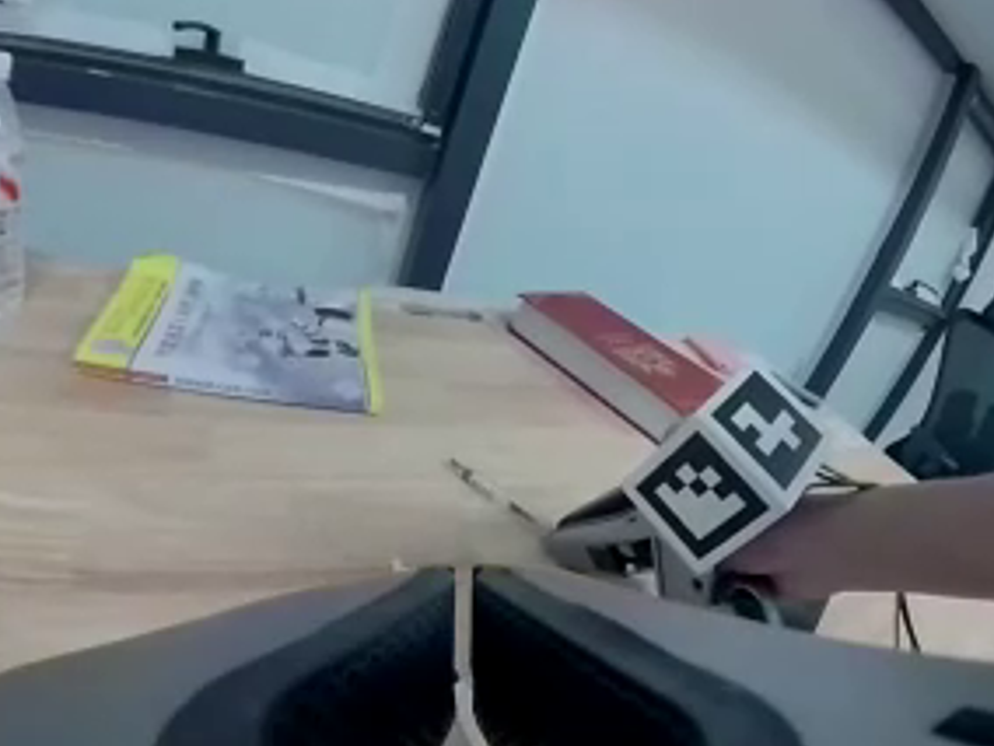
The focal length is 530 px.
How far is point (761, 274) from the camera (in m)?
1.505
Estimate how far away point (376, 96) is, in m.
0.944
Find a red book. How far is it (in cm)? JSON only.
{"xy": [614, 358], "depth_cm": 61.7}
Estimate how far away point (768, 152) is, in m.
1.300
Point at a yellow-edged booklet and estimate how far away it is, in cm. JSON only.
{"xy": [187, 327], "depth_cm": 46.1}
